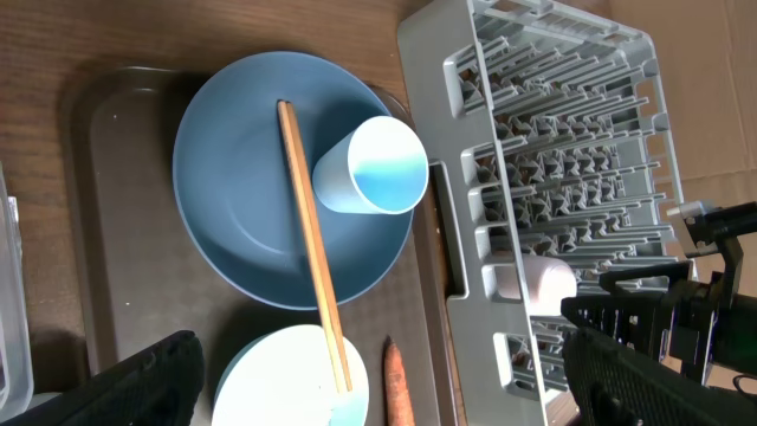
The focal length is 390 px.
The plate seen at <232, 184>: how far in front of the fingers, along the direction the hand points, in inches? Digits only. 8.5
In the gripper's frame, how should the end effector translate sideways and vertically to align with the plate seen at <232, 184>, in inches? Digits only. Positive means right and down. (-4.7, 1.6)
